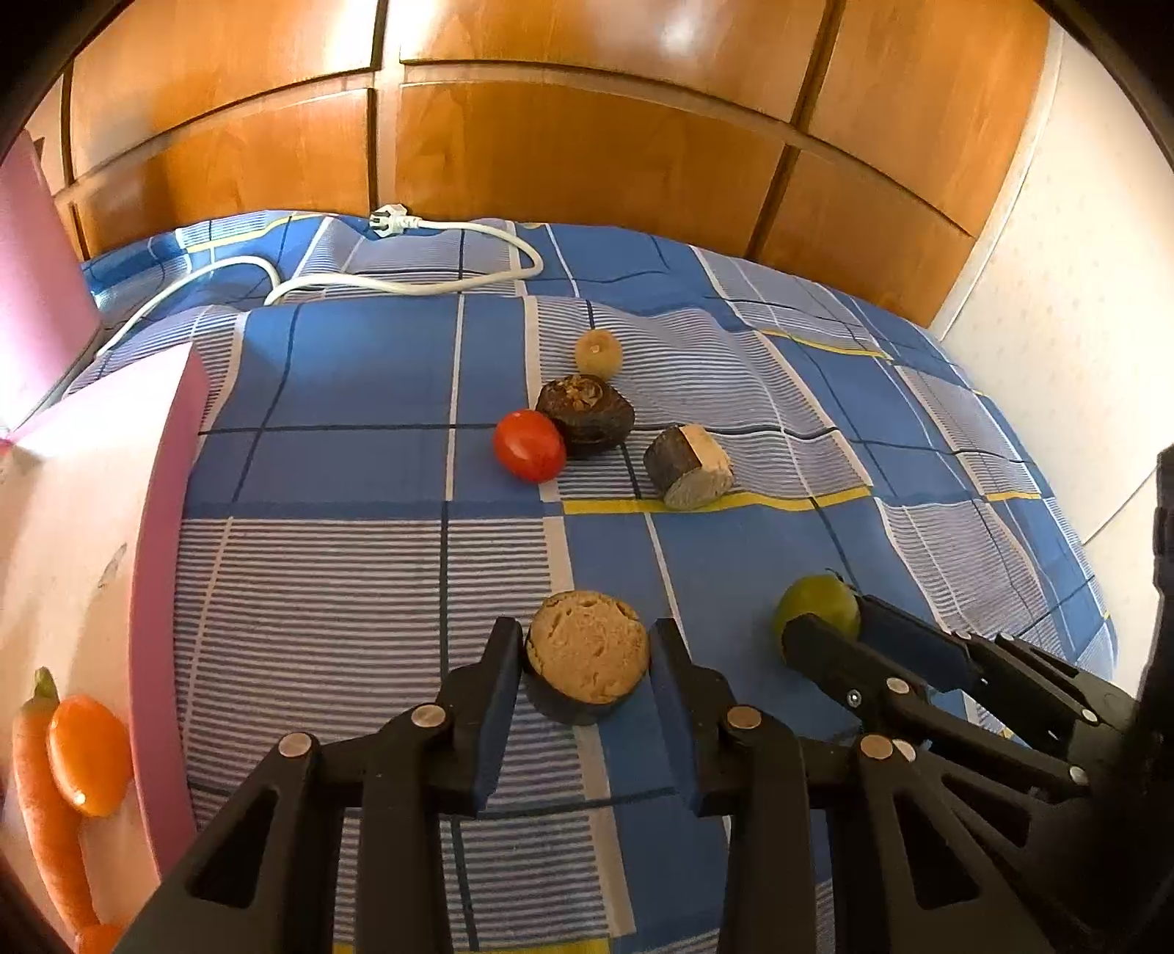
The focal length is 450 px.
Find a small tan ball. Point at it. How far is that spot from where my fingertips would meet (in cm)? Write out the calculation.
Where the fingertips would meet: pixel (582, 629), depth ≈ 13.1 cm
Small tan ball: pixel (599, 353), depth ≈ 21.7 cm
Forward = object depth − fingertip depth = 21.7 − 13.1 = 8.6 cm
Right of the fingertips ≈ 0.8 cm
Down from the fingertips ≈ -11.4 cm
Straight-line distance = √(forward² + right² + down²) = √(8.6² + 0.8² + (-11.4)²) = 14.3 cm
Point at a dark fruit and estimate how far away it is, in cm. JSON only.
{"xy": [585, 413], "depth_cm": 18.2}
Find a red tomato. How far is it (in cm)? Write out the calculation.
Position in the image: (529, 445)
Edge pixels: (502, 418), (558, 475)
Size in the image = √((558 − 502)² + (475 − 418)²) = 80 px
True size ≈ 3.1 cm
Depth = focal length × true size ÷ size in the image = 450 × 3.1 ÷ 80 = 17.4 cm
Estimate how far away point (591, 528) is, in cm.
17.3
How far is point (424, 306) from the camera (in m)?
0.220
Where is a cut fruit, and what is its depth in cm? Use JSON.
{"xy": [588, 655], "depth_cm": 11.1}
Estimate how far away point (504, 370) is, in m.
0.220
